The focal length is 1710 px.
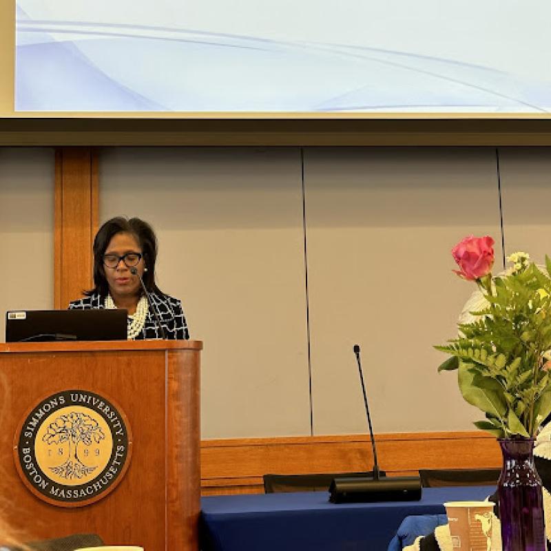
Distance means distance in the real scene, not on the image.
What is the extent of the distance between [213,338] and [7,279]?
1.07m

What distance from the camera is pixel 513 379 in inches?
85.4

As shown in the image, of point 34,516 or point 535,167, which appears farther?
point 535,167

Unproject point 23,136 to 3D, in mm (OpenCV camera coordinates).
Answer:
(-1194, -658, 8121)

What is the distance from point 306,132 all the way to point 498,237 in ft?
4.26

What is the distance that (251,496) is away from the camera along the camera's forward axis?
18.4 ft

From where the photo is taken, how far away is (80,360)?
4653 millimetres

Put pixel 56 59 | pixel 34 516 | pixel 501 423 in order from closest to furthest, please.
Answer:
pixel 501 423, pixel 34 516, pixel 56 59

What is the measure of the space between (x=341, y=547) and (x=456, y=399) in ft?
12.7

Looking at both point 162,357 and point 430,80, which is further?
point 430,80

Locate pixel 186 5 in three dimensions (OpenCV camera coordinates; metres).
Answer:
(-0.43, -1.31, 8.30)

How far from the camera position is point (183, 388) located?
191 inches

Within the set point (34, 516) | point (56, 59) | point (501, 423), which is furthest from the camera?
point (56, 59)

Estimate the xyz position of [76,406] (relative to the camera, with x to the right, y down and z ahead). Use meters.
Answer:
(-0.53, 0.35, 4.56)

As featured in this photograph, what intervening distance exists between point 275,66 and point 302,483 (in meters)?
2.65

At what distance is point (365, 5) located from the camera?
8.43 meters

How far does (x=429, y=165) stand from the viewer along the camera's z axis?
8.96 m

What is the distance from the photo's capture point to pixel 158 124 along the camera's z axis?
8165 mm

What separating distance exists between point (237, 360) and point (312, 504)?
353cm

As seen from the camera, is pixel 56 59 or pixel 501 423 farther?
pixel 56 59

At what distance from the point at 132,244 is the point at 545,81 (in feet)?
10.1

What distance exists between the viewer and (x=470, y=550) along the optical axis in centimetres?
236

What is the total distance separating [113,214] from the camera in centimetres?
863
